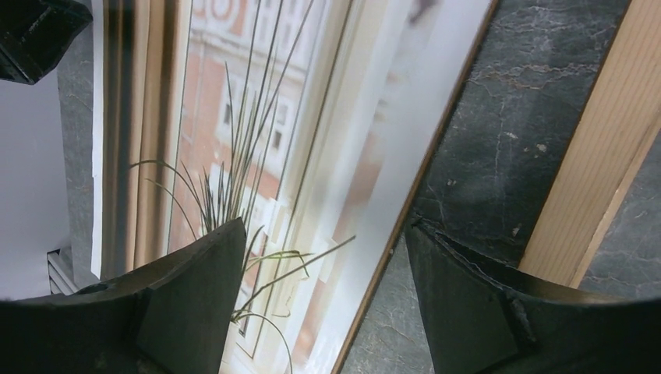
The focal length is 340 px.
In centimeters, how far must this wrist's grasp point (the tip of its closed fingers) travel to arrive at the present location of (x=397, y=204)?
3.5

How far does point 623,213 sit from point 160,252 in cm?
30.7

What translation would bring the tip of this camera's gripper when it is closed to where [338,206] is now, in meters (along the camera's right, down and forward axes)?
(0.007, -0.007, 0.025)

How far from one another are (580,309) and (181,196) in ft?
0.844

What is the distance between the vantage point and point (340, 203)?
17.4 centimetres

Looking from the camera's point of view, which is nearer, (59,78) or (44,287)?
(59,78)

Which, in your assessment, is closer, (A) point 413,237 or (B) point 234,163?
(A) point 413,237

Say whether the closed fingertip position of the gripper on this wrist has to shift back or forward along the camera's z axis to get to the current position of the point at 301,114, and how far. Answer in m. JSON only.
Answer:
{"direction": "forward", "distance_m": 0.027}

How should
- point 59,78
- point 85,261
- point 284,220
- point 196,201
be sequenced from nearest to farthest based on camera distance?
point 284,220 → point 196,201 → point 59,78 → point 85,261

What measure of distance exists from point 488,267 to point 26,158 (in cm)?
55.6

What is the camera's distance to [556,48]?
0.111 meters

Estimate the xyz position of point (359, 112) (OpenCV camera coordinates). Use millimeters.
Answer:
(14, -35, 157)

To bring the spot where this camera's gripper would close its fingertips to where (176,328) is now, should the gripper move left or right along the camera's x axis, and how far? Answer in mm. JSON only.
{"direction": "left", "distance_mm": 36}

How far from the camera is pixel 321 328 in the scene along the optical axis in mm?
199

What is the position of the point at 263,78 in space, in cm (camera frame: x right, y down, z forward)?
(-3.6, -6.1, 18.6)

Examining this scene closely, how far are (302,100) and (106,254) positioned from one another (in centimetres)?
31.6

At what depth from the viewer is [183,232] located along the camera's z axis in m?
0.265

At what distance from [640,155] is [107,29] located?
345mm

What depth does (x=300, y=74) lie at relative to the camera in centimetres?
17.2

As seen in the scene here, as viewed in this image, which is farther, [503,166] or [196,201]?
[196,201]

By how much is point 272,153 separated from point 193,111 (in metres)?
0.075

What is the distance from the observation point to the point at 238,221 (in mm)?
139

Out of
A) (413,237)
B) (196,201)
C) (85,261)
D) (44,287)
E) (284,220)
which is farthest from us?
(44,287)

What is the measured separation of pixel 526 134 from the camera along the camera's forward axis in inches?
4.76

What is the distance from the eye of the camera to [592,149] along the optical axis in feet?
0.354

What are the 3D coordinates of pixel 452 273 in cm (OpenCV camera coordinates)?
(3.5, 2.4, 9.5)

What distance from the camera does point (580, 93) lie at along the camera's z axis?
0.361 feet
